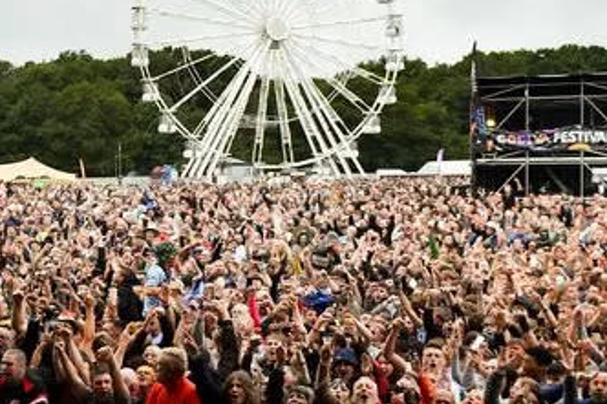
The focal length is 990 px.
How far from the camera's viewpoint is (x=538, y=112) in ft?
125

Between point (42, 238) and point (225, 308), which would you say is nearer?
point (225, 308)

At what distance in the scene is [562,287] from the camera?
12.4m

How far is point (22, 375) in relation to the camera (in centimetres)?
663

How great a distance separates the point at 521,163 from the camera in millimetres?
35980

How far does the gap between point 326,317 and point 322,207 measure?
17510mm

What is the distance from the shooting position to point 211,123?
141 ft

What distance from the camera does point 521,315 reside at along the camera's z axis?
1009cm

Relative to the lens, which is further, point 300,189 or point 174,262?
point 300,189

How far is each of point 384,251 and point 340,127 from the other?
95.6 feet

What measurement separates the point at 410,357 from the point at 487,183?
2874 cm

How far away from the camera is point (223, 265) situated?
13785 millimetres

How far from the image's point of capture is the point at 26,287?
11806mm

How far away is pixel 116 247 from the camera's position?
1819 cm

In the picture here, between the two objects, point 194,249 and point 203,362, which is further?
point 194,249

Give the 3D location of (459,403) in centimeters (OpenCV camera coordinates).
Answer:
(107, 140, 720)

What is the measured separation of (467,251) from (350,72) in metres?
28.4

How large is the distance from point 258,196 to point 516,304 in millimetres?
20782

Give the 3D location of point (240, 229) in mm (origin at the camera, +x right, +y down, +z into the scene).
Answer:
(-1378, 590, 21363)

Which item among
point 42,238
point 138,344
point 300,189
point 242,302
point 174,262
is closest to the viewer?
point 138,344

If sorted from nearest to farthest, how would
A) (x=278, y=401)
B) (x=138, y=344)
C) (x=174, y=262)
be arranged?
1. (x=278, y=401)
2. (x=138, y=344)
3. (x=174, y=262)

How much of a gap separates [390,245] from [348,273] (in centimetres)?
521

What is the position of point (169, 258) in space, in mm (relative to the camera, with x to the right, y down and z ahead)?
(-2181, 921, 15907)
